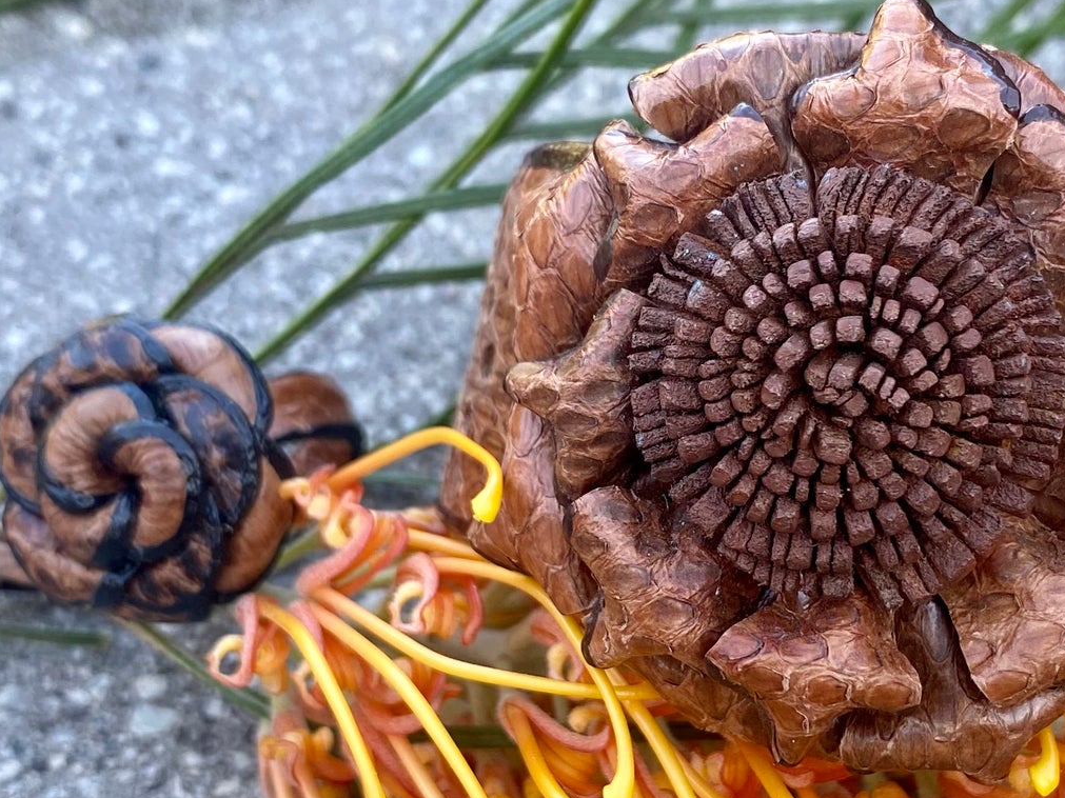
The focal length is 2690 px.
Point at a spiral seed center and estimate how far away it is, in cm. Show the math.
Pixel: (850, 384)
Edges: (643, 455), (1053, 311)
Apparent span = √((1053 - 643)² + (455 - 311)²) = 435 px
True span ≈ 3.0 cm
Depth = focal length × true span / apparent span = 2690 × 3.0 / 435 = 18.6 cm
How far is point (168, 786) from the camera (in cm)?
23.1
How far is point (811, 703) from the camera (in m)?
0.186
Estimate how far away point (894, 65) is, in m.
0.187
